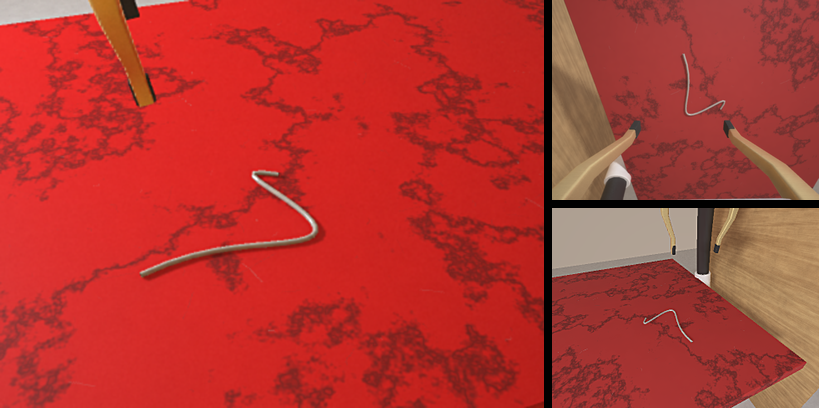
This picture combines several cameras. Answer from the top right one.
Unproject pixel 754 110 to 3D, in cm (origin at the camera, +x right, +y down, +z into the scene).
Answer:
(21.7, 3.5, 47.7)

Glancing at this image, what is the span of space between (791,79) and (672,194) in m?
0.620

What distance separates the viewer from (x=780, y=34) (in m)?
0.372

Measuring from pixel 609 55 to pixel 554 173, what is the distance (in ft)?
1.583

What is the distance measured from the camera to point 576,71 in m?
0.698

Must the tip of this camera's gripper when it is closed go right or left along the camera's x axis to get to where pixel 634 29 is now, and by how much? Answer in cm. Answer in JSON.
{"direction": "left", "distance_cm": 10.8}

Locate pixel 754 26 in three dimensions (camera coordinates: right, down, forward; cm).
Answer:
(16.3, -17.4, 35.7)

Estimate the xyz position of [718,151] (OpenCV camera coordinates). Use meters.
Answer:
(0.120, 0.185, 0.546)

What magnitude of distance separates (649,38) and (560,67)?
485 mm

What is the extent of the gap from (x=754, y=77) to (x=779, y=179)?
36.8 cm

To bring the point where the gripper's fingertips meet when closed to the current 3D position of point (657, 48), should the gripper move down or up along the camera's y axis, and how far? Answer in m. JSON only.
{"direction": "up", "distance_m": 0.149}

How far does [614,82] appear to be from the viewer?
384 millimetres

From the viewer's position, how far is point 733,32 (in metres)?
0.358

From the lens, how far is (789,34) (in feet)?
1.233

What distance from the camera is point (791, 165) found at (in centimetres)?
63.9

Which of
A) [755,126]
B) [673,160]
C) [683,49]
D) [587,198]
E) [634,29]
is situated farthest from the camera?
[587,198]

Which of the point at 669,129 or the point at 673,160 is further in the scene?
the point at 673,160

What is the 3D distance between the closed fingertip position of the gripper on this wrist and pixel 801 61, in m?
0.423

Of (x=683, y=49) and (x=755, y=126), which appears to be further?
(x=755, y=126)

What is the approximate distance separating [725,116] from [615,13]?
39.3 cm

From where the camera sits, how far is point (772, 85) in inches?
17.30

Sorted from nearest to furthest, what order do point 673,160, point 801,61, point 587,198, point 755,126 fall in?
point 801,61, point 755,126, point 673,160, point 587,198

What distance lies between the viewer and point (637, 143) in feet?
1.600

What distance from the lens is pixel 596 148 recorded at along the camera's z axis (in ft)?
2.627

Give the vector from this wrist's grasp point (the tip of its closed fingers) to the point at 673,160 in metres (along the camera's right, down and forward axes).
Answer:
(-0.039, 0.192, 0.374)

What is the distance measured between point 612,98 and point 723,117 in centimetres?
32.8

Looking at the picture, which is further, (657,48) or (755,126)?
(755,126)
